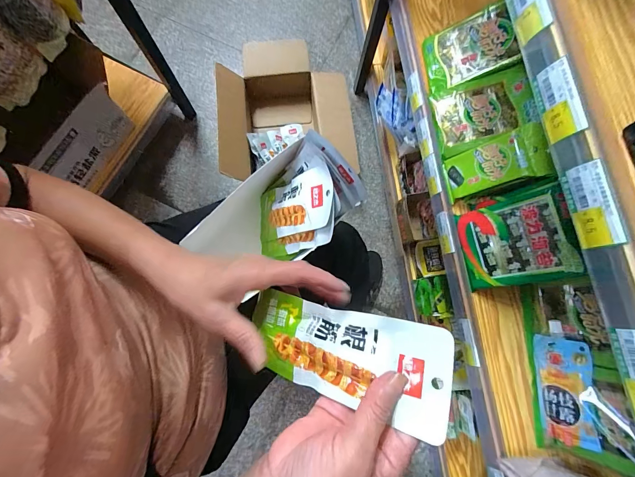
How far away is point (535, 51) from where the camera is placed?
34.3cm

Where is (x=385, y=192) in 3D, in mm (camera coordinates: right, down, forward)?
(215, -150, 998)

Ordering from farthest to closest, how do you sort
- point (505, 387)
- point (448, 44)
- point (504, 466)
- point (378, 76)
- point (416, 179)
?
point (378, 76) → point (416, 179) → point (448, 44) → point (505, 387) → point (504, 466)

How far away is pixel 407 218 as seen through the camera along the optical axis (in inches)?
32.44

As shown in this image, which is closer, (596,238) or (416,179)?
(596,238)

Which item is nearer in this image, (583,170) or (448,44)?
(583,170)

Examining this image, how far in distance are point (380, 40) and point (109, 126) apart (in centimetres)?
79.5

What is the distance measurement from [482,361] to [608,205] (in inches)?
13.92

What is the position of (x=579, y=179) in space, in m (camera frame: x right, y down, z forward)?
(0.255, -0.058, 0.312)

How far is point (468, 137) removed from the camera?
58.2 centimetres

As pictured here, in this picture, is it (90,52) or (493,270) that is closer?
(493,270)

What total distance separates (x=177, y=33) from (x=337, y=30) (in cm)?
58.5

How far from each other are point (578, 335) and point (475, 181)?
0.28 metres

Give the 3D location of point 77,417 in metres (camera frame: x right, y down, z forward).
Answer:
(-0.160, 0.118, 0.208)

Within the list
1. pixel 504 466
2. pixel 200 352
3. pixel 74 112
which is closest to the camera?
pixel 200 352

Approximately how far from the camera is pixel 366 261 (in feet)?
1.91

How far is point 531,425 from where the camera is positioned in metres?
0.53

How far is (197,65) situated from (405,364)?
1.22 m

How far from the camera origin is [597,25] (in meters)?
0.34

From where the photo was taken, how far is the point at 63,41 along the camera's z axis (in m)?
0.65

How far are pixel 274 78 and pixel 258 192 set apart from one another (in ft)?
2.17

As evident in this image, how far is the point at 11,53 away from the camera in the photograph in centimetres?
56.4

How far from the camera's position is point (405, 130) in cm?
78.8
